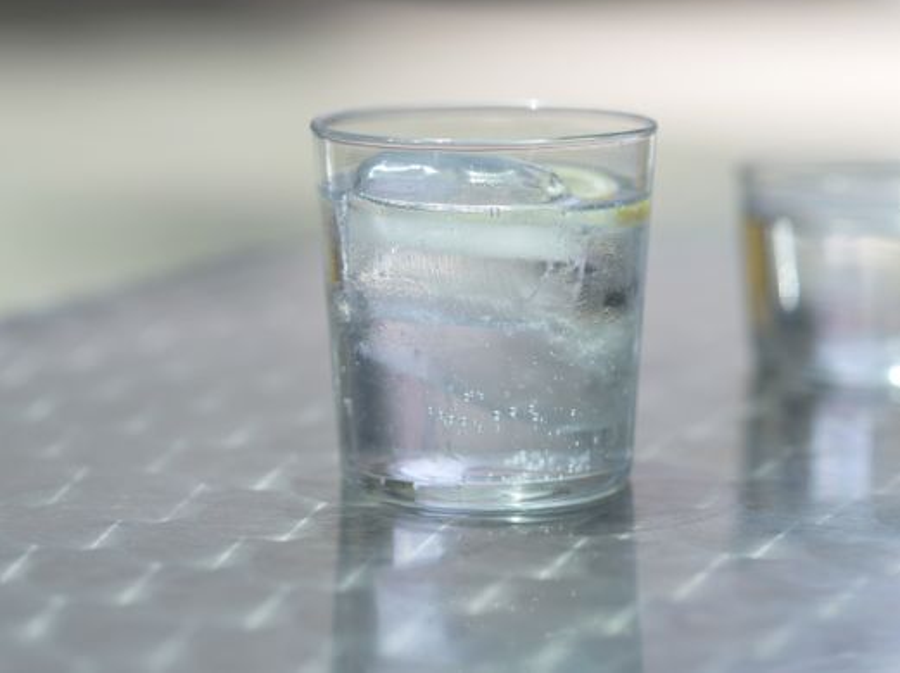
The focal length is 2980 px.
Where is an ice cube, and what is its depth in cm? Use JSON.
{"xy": [460, 209], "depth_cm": 71.1}
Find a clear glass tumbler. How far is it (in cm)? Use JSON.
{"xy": [484, 299], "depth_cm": 71.3}
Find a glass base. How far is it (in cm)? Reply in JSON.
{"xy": [493, 496], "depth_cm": 71.9}
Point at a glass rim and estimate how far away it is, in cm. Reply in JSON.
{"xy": [532, 107], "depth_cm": 77.5}
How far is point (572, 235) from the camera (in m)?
0.719
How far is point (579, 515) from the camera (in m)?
0.726
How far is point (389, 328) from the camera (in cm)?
72.0
